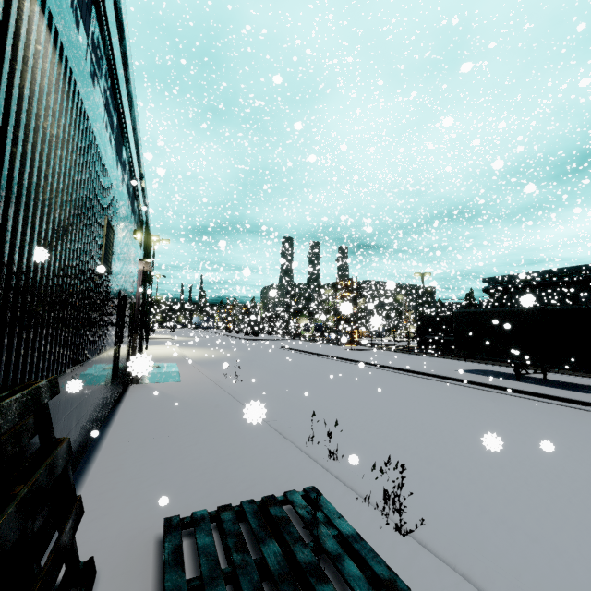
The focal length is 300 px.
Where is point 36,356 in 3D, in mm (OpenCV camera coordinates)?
(-2561, 607, 2922)

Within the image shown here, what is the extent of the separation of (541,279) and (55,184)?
51159 millimetres

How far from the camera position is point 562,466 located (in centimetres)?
606

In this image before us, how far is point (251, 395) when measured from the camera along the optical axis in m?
11.3

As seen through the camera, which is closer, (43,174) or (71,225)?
(43,174)

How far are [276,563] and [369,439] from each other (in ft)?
16.3

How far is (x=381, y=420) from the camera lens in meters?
8.70

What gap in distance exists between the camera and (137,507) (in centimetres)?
389

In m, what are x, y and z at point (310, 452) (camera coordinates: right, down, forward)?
(0.29, 3.01, 5.65)

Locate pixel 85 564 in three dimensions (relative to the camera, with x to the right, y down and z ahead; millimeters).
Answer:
(-1972, 2526, 2773)

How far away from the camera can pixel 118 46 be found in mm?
5652

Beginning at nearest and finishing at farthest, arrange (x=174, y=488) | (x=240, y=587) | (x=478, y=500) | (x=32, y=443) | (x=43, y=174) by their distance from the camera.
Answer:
(x=240, y=587) < (x=43, y=174) < (x=32, y=443) < (x=174, y=488) < (x=478, y=500)

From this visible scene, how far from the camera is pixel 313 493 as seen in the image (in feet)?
13.1

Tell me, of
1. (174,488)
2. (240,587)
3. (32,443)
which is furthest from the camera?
(174,488)

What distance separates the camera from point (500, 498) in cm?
484

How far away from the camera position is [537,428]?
330 inches

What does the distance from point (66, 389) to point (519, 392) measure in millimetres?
15679

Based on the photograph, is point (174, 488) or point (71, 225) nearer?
point (71, 225)

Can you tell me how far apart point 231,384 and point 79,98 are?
1155 cm

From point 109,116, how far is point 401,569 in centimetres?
862

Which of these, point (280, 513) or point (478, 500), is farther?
point (478, 500)

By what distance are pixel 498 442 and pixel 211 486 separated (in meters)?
4.05

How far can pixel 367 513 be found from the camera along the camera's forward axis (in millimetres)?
3879
